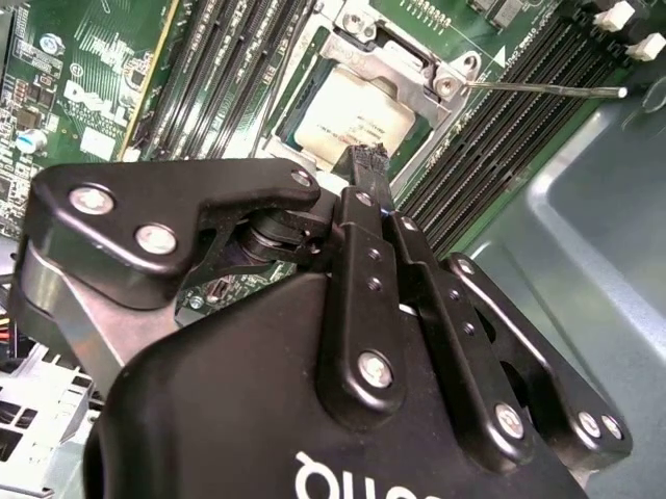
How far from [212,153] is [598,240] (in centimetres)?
16.8

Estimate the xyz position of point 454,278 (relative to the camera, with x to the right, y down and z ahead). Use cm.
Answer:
(3.4, 0.8, 11.2)

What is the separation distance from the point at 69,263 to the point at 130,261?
0.012 meters

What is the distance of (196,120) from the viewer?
179 mm

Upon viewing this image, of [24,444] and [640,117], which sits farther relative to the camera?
[24,444]

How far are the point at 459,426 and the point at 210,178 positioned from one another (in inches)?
2.90

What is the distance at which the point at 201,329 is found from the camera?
67 mm

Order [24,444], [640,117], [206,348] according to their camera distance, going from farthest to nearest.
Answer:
[24,444] → [640,117] → [206,348]

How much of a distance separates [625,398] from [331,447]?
0.373 ft

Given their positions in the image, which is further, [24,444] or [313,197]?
[24,444]

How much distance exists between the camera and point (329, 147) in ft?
0.599

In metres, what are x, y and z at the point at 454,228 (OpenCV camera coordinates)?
(0.064, -0.010, 0.215)

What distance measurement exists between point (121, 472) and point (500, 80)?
0.189 m

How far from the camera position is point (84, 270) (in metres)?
0.069

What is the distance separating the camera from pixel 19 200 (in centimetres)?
20.0

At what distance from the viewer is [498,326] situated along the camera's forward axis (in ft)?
0.369

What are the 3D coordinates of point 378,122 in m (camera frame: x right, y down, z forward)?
(0.020, -0.054, 0.178)

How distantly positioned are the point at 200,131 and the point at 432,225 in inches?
4.78

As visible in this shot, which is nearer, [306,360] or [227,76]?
[306,360]

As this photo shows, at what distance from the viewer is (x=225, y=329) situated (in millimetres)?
69

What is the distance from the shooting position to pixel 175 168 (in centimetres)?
9.1

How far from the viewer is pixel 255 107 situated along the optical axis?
7.01 inches

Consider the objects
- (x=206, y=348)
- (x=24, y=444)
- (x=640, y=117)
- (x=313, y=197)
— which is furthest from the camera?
(x=24, y=444)
